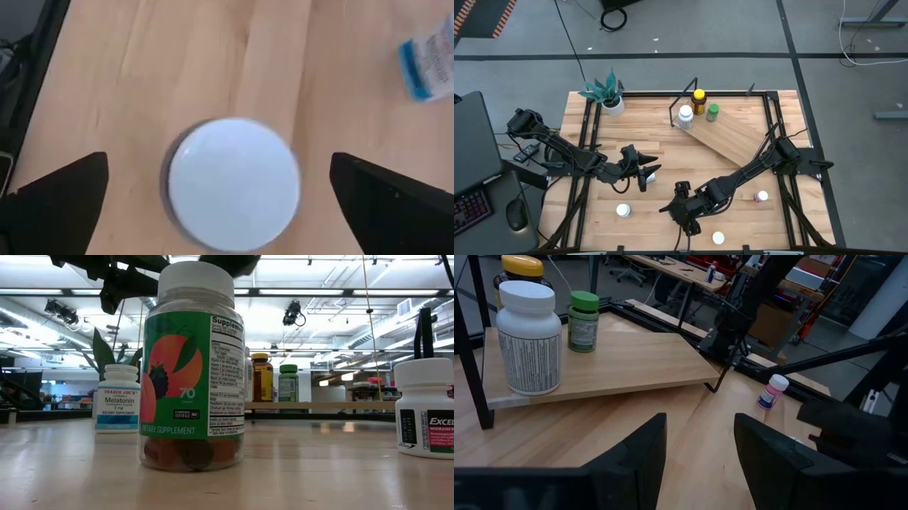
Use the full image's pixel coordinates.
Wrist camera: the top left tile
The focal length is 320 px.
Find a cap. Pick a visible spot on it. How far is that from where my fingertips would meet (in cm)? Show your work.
Where the fingertips would meet: pixel (224, 164), depth ≈ 10.9 cm
Cap: pixel (231, 183), depth ≈ 11.7 cm
Ahead = object depth − fingertip depth = 11.7 − 10.9 = 0.8 cm
Right of the fingertips ≈ 0.4 cm
Down from the fingertips ≈ 0.9 cm
Total distance = √(ahead² + right² + down²) = √(0.8² + 0.4² + 0.9²) = 1.3 cm
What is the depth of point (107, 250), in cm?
21.7
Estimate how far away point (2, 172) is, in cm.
21.2
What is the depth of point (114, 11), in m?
0.259
